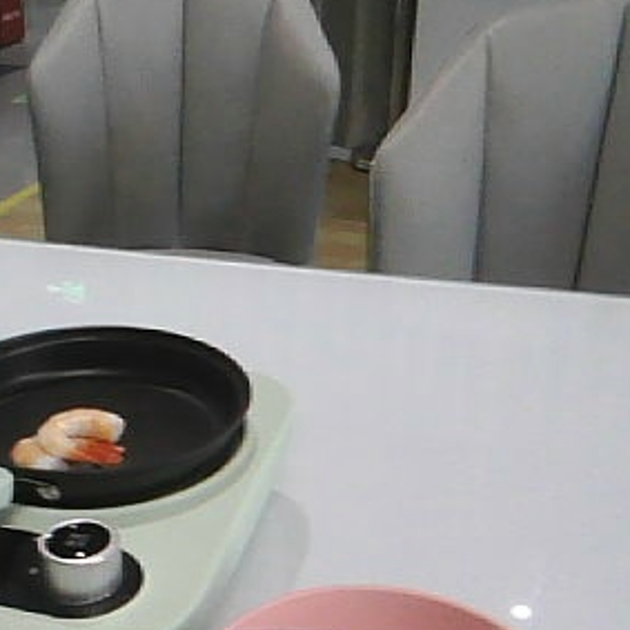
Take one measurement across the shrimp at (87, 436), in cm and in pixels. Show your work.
Real size ≈ 4.0 cm
Opposite edges: (36, 436), (121, 436)
Size in pixels = 121 - 36 = 85 px
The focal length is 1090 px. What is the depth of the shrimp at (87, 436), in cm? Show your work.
Depth = focal length * real size / size in pixels = 1090 * 4.0 / 85 = 51.3 cm
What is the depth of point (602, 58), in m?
1.251
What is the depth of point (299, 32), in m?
1.677
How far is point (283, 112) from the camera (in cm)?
170.1
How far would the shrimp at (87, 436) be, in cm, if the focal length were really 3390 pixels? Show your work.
Depth = focal length * real size / size in pixels = 3390 * 4.0 / 85 = 159.5 cm
